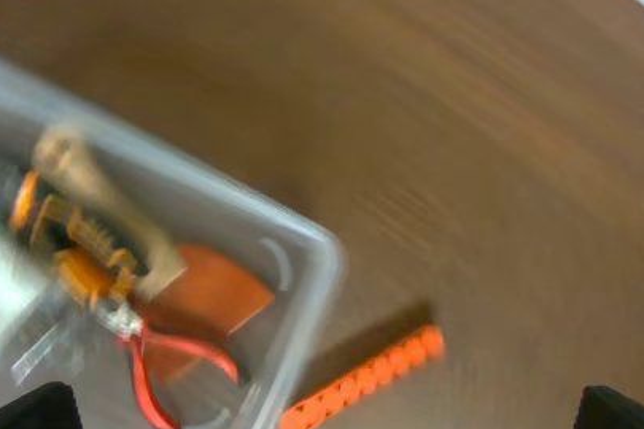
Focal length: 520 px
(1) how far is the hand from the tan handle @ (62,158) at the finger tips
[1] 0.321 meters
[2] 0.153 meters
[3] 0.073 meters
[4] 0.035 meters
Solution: 1
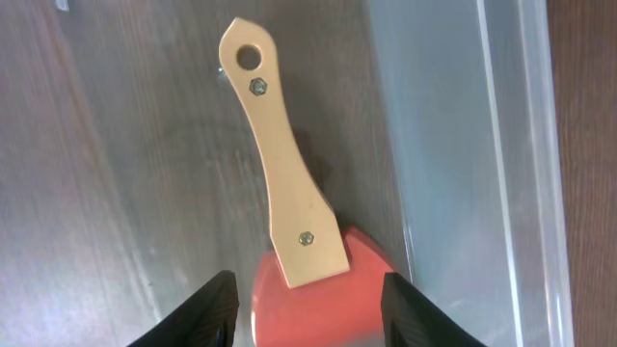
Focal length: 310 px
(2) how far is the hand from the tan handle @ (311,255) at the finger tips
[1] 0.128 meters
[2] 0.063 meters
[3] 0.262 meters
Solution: 2
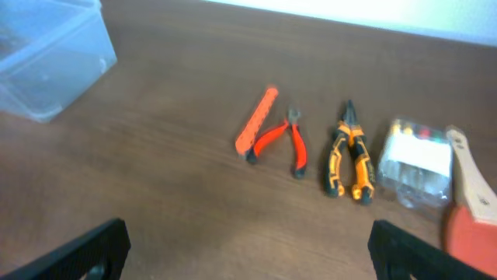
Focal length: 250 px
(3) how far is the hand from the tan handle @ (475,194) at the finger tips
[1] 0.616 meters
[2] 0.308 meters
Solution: 2
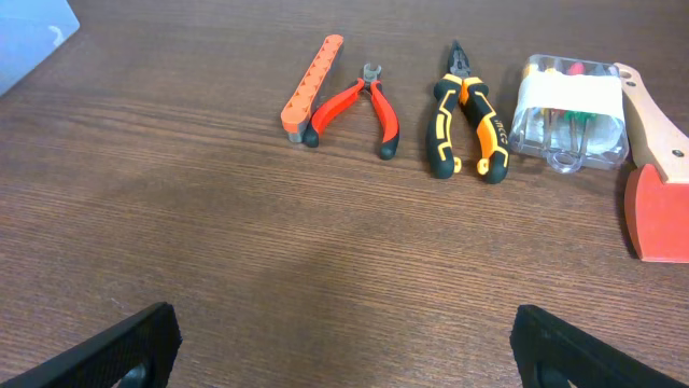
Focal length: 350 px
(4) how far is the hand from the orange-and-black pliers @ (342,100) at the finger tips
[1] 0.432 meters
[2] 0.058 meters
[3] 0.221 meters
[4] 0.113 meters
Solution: 3
